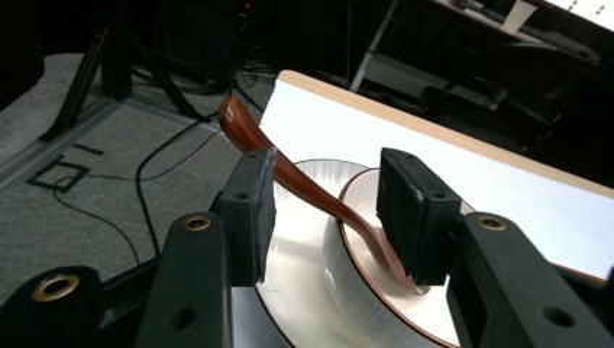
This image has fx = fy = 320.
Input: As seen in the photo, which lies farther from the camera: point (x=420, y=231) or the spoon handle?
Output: The spoon handle is further.
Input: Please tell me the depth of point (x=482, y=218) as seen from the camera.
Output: Roughly 7.4 cm from the viewpoint.
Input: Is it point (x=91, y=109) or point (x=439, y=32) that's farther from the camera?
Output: Farther: point (x=439, y=32)
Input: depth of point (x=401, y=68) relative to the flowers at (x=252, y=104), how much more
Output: I don't see any flowers in this image.
